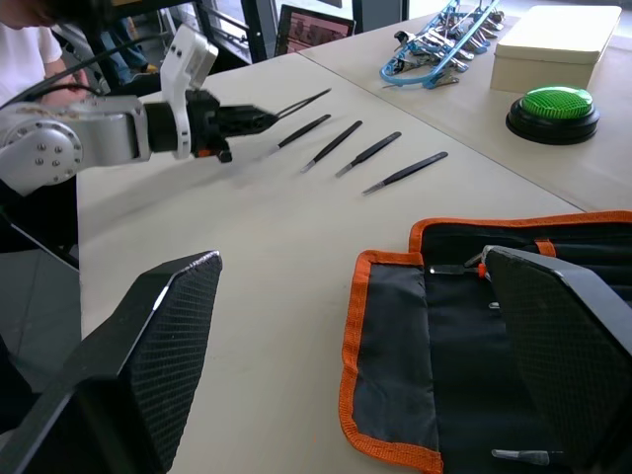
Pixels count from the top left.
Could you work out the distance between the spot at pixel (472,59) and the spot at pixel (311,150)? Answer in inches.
13.0 in.
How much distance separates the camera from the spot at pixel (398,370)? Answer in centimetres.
23.1 cm.
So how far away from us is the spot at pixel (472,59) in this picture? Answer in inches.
23.2 in.
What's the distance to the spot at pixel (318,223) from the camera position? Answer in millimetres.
352 mm.
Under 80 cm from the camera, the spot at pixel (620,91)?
Yes.
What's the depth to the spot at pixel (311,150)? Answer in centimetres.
45.2 cm.
